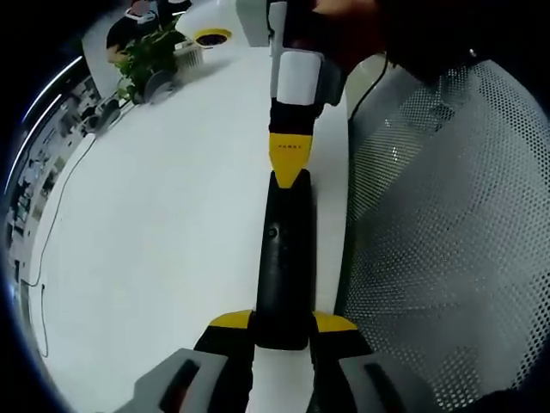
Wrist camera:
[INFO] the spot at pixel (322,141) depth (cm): 20.1
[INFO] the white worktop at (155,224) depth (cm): 15.8
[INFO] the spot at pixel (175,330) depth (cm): 11.3
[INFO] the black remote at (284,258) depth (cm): 12.8
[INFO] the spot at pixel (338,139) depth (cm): 20.3
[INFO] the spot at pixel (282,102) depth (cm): 8.1
